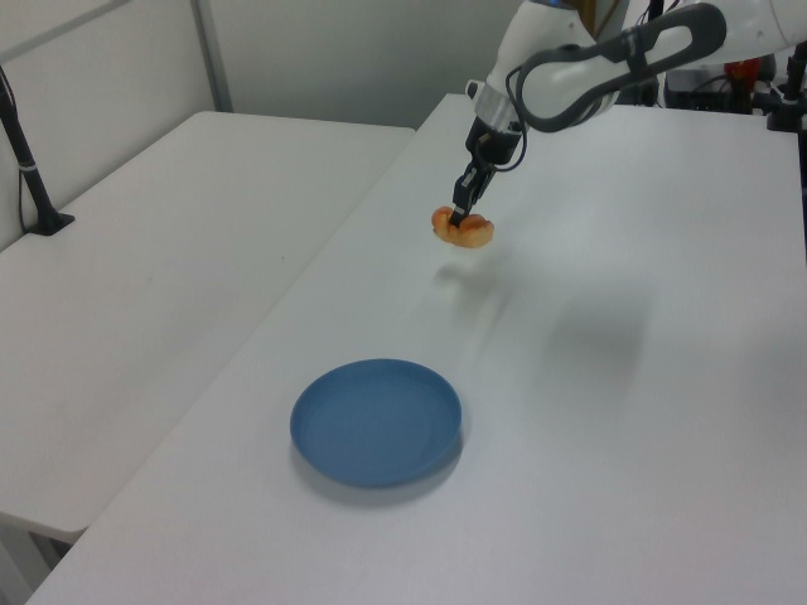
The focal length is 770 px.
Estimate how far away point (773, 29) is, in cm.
88.0
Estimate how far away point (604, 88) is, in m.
0.946
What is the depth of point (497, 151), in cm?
114.5
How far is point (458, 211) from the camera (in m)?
1.228
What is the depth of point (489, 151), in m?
1.145
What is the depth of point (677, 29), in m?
0.893
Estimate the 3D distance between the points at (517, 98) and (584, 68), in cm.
9.9
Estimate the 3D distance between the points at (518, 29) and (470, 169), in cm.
21.3
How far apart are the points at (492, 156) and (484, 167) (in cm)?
2.3
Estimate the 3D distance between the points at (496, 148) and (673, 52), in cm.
30.6
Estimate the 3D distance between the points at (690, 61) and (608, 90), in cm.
9.7
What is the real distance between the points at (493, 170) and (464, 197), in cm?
6.9
